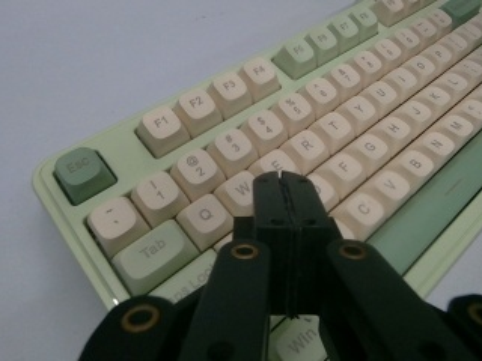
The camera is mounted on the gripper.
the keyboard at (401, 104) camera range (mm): 177
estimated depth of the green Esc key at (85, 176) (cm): 13
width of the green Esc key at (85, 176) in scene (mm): 19
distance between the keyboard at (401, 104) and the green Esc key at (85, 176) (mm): 161
